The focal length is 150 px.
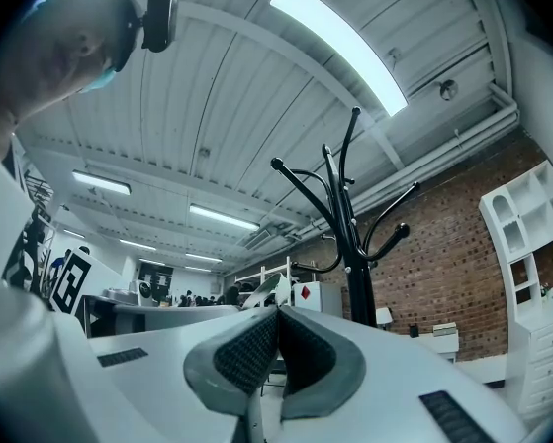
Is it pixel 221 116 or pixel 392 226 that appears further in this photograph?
pixel 392 226

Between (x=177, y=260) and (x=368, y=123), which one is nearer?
(x=368, y=123)

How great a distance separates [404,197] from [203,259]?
5.275m

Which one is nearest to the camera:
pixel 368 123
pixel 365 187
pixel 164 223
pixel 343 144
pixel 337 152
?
pixel 343 144

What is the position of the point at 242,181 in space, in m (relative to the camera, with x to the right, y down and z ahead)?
(-0.509, -0.604, 2.214)

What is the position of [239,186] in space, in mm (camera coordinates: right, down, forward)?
(-580, -554, 2320)

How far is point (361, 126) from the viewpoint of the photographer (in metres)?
1.360

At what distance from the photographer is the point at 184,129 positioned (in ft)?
4.649

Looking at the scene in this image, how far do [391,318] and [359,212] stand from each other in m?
1.535

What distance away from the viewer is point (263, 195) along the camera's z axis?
2.499m

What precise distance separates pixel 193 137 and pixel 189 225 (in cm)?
257.6

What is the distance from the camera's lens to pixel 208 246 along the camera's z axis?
169.44 inches

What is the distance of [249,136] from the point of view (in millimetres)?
1565

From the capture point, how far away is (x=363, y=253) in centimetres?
25.5

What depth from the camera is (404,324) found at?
4.045ft

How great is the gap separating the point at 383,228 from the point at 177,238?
4992 mm

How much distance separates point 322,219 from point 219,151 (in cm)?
183.6

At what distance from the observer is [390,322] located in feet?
4.170

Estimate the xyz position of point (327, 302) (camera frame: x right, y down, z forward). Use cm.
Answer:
(72.1, 112.8, 184.9)

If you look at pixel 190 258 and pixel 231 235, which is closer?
pixel 231 235

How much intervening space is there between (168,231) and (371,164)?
4.760m

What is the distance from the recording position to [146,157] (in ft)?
5.447

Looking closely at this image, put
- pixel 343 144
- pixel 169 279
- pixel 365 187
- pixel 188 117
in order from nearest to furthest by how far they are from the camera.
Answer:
pixel 343 144
pixel 188 117
pixel 365 187
pixel 169 279
